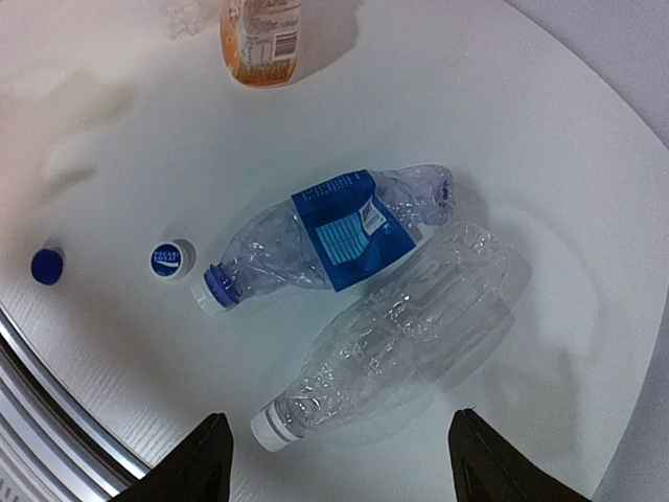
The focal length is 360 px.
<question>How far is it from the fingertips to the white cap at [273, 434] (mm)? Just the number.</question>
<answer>146</answer>
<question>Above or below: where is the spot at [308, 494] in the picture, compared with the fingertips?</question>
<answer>below</answer>
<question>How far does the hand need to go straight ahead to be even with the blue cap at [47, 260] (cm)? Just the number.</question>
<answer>15.1</answer>
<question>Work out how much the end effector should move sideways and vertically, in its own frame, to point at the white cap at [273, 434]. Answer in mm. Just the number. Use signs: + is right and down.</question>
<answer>(-43, 114)</answer>
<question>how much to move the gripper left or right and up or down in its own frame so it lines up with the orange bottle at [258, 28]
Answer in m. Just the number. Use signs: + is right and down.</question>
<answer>(-0.057, -0.140)</answer>
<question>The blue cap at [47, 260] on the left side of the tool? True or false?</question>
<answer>true</answer>
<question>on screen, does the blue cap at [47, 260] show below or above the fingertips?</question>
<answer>above</answer>
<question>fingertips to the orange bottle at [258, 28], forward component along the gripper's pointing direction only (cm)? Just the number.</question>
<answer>20.7</answer>
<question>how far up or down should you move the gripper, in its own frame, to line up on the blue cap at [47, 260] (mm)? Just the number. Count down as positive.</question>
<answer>22</answer>
